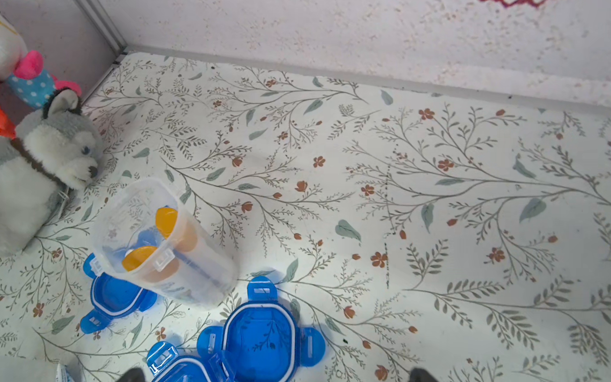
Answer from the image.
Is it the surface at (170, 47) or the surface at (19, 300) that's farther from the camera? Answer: The surface at (170, 47) is further away.
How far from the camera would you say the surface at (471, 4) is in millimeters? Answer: Maybe 383 mm.
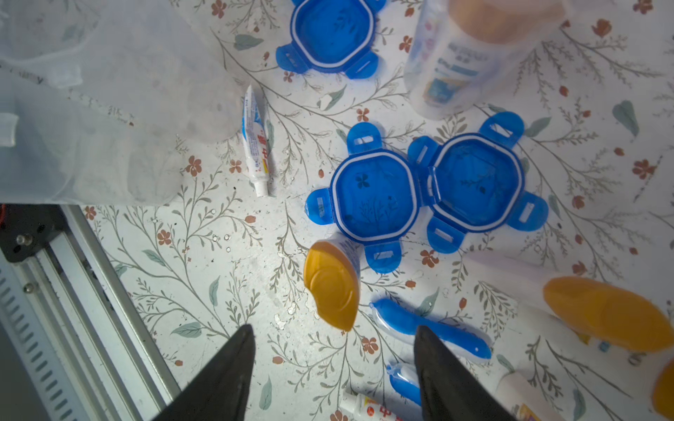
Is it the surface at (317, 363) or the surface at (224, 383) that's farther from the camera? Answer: The surface at (317, 363) is further away.
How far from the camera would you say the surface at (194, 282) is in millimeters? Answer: Maybe 246 mm.
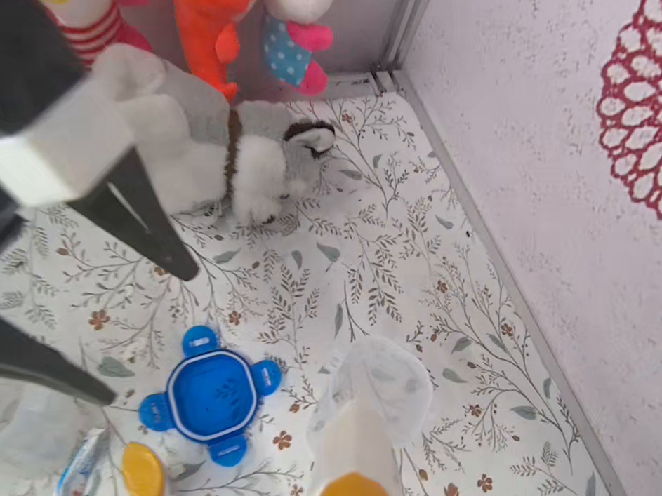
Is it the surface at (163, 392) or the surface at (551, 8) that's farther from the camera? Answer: The surface at (551, 8) is further away.
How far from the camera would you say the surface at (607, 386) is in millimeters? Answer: Maybe 517 mm.
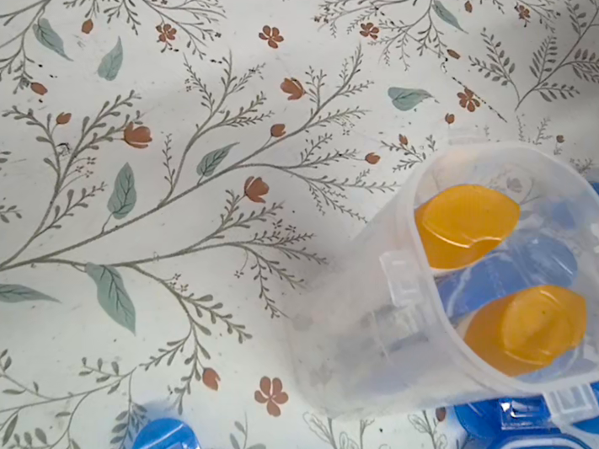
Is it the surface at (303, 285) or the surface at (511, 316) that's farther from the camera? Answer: The surface at (303, 285) is further away.
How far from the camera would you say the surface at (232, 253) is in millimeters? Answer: Maybe 299 mm.
